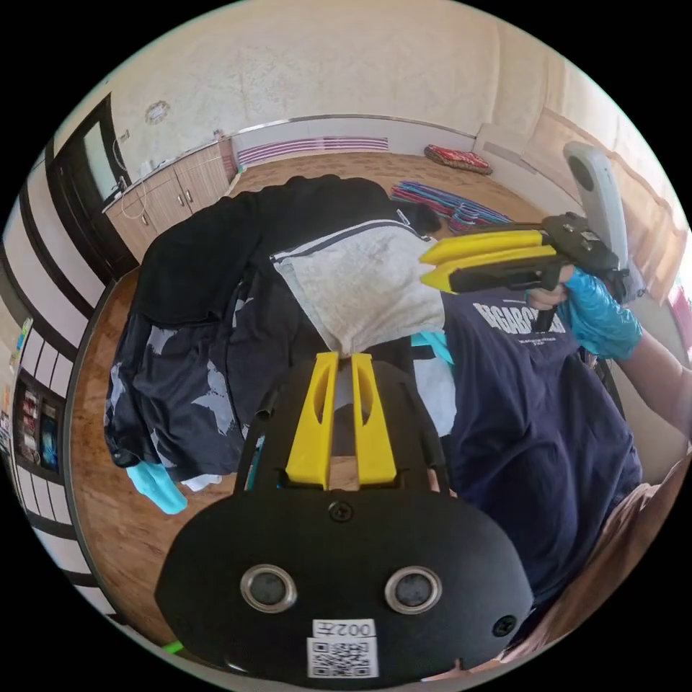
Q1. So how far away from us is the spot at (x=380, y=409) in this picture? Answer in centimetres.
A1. Looks like 8.4 cm.

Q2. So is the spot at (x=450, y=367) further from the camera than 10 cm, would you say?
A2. Yes

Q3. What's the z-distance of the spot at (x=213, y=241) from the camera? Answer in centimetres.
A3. I'd say 32.6 cm.

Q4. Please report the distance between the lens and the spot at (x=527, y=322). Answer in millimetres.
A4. That's 344 mm.

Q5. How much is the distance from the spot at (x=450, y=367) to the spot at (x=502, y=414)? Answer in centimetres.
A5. ~10.9 cm

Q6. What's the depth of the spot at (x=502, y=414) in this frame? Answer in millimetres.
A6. 229 mm.

